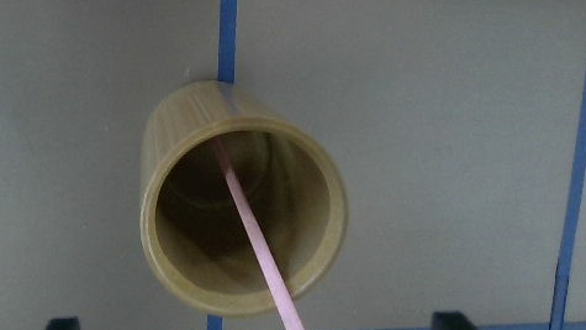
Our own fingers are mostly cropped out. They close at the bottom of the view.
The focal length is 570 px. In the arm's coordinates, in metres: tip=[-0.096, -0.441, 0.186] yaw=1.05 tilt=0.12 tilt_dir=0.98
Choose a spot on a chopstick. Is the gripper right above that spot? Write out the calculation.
Chopstick: at (270, 272)
Spot straight below the gripper: (195, 182)
Offset right in the image ≈ 0.020 m
Offset up in the image ≈ -0.014 m
Image right, in the arm's axes = (cos(yaw), sin(yaw)) = (cos(1.05), sin(1.05)) = (0.498, 0.867)
Image up, in the arm's axes = (-sin(yaw), cos(yaw)) = (-0.867, 0.498)
Move = offset right · image right + offset up · image up = 0.020 · (0.498, 0.867) + (-0.014) · (-0.867, 0.498) = (0.022, 0.010) m
Target = tip + move = (-0.096, -0.441) + (0.022, 0.010) = (-0.074, -0.431) m
Length of the move = √(0.022² + 0.010²) = 0.024 m
Lined up (within 0.02 m)? 0.024 ≥ 0.02, so no
